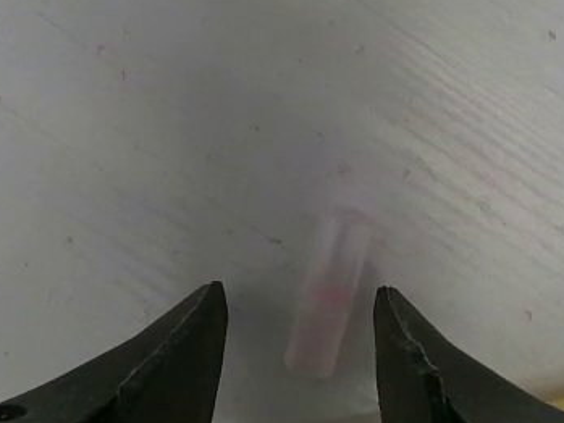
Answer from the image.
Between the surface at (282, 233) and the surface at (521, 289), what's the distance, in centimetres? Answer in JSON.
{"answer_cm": 5.9}
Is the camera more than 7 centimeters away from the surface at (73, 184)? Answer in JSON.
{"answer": true}
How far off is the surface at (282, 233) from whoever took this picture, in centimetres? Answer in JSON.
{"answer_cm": 15.0}
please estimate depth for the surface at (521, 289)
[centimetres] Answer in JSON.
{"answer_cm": 14.9}
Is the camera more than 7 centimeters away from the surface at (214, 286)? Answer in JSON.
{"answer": true}
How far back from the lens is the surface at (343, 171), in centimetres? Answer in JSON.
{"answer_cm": 14.7}
